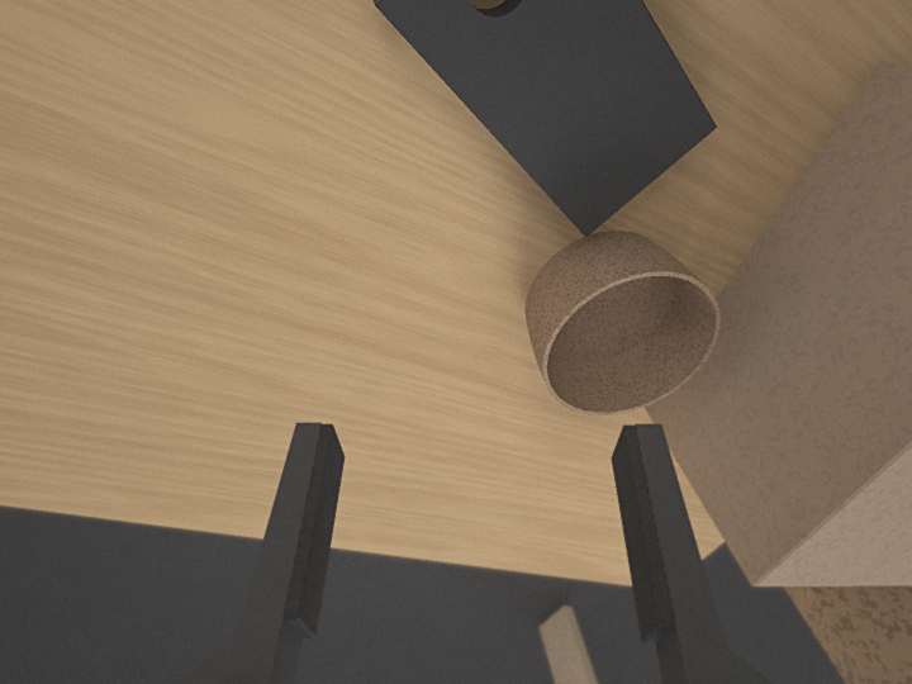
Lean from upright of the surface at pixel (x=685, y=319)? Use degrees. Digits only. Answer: 5
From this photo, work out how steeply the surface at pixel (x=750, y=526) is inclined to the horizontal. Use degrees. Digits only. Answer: 90
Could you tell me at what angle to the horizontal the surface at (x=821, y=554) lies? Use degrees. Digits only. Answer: 0
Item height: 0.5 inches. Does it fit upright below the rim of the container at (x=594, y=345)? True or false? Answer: true
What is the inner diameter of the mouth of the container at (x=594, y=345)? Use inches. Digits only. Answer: 2.3
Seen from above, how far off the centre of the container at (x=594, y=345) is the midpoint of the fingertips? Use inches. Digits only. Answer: 2.7
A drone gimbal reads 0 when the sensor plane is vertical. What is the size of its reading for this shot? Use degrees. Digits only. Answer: 50
